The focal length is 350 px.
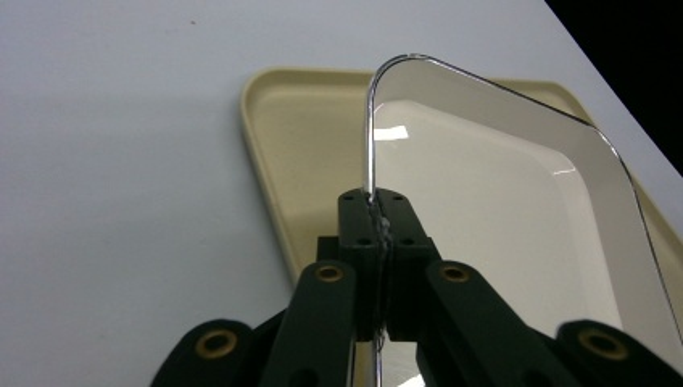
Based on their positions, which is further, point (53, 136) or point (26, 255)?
point (53, 136)

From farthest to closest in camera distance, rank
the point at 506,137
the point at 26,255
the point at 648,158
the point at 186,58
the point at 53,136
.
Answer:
the point at 648,158 → the point at 506,137 → the point at 186,58 → the point at 53,136 → the point at 26,255

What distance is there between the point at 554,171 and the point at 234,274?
0.712ft

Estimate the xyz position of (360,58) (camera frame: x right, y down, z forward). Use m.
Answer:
(0.014, -0.102, 0.265)

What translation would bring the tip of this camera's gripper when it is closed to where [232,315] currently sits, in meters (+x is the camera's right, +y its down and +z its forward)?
(-0.054, 0.043, 0.030)

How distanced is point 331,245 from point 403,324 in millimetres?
26

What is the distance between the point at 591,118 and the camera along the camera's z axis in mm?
410

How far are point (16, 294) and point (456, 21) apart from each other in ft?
1.36

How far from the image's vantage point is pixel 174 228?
0.488 ft

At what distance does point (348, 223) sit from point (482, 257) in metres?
0.13

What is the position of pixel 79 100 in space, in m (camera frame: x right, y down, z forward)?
(-0.117, -0.041, 0.154)

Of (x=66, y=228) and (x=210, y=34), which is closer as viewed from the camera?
(x=66, y=228)

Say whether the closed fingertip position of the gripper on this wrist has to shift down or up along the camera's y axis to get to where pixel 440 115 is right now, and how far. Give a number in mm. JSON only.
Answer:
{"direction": "up", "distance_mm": 53}

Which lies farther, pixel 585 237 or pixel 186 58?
pixel 585 237

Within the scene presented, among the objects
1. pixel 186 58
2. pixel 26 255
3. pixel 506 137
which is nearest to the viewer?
pixel 26 255

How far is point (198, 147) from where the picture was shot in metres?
0.17

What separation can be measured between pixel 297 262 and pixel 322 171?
0.189ft

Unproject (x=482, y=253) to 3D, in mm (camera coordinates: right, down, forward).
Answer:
(77, 33, 192)

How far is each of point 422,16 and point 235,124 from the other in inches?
9.90

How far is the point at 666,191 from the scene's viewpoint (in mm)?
418

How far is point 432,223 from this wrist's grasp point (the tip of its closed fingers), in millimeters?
79

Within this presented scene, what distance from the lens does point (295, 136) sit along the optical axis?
198 millimetres

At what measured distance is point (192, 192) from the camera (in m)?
0.16

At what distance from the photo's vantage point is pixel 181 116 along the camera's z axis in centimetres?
17.4

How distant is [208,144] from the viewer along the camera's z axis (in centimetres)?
17.5

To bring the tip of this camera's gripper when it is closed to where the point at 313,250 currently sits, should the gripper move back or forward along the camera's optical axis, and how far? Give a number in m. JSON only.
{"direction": "forward", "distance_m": 0.058}

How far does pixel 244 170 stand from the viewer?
0.18 meters
